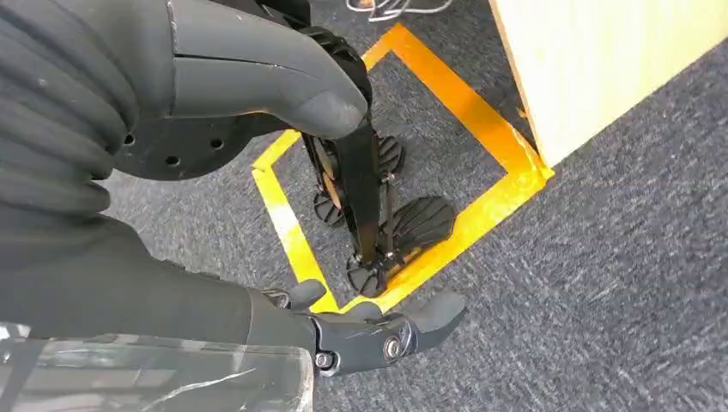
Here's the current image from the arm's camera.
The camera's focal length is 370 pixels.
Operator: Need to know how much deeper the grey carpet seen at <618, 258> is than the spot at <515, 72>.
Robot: 9.3 cm
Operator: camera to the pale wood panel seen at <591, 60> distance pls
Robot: 47.6 cm
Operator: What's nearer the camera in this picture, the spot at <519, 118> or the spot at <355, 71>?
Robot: the spot at <355, 71>
